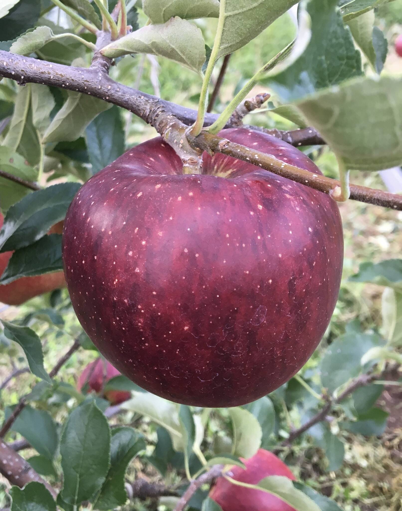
- range to the dark red apple at [204, 271]: 6.7 inches
- the green leaf at [164, 43] depth from viewpoint: 7.2 inches
- pixel [169, 283] distance to camera: 6.7 inches
- lens-to-pixel [236, 37] distance: 6.7 inches
- pixel [304, 51] distance from viewpoint: 5.7 inches
- Euclidean the green leaf at [164, 43]–pixel [169, 283]: 2.9 inches
